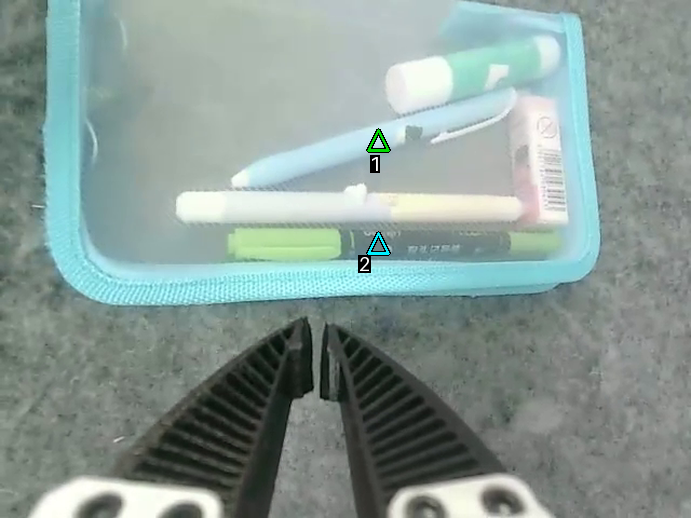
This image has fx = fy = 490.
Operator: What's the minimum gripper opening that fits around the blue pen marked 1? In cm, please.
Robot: I'd put it at 1.3 cm.
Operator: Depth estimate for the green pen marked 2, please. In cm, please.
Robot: Maybe 19.2 cm.
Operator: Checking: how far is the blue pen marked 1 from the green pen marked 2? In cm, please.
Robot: My estimate is 4.8 cm.
